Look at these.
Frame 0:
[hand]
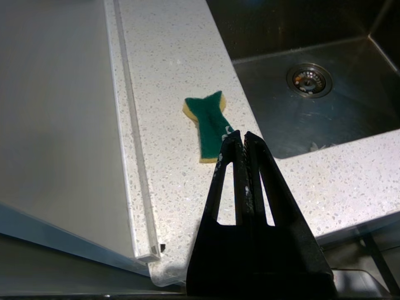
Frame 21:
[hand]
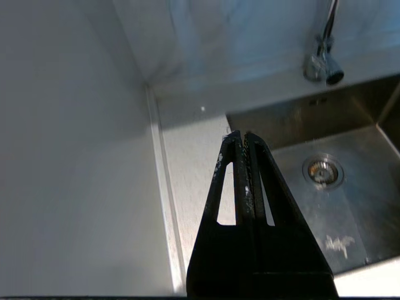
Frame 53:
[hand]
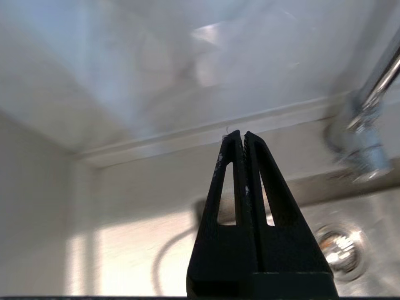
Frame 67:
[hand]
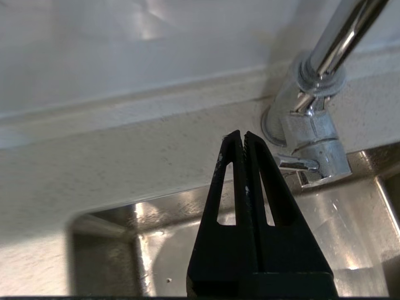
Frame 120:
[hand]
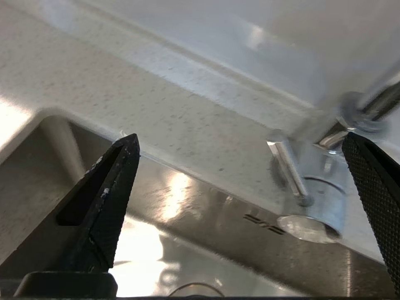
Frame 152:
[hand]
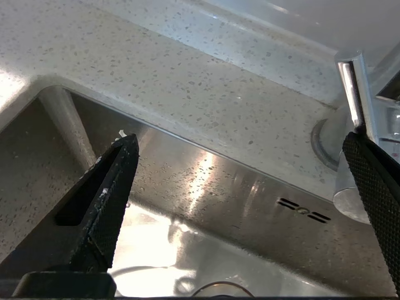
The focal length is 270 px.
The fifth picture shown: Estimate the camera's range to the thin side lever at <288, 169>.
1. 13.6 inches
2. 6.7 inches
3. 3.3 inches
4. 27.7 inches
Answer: 2
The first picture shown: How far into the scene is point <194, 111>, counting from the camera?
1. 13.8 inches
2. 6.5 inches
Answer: 1
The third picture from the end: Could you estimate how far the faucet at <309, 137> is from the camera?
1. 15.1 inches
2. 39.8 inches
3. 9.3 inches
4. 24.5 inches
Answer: 3
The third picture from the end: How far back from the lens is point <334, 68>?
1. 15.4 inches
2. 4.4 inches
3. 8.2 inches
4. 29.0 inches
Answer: 3
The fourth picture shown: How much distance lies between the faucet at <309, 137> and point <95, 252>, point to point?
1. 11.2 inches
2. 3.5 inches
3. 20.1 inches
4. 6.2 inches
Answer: 1
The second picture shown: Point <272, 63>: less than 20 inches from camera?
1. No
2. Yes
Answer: 1
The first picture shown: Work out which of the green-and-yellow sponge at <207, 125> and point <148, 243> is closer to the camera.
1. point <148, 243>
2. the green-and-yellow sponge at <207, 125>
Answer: 1
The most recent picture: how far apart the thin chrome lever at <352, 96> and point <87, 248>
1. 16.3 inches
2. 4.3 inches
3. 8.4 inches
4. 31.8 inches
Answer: 2
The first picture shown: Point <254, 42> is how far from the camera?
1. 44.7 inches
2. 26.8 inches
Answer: 2
